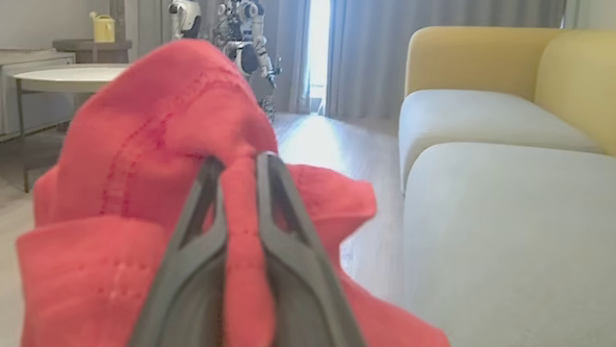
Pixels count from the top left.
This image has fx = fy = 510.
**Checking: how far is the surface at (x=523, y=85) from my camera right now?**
2.63 metres

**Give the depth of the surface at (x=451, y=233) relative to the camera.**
0.92 metres

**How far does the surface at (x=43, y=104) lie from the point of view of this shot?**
2.31 metres

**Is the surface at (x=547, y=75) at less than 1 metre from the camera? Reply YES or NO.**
NO

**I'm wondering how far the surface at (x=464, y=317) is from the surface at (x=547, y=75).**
2.02 metres

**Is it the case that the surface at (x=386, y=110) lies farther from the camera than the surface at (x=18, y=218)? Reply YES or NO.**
YES

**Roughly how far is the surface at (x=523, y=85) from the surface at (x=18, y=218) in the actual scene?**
2.35 metres

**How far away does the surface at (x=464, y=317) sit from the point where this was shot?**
0.68 metres

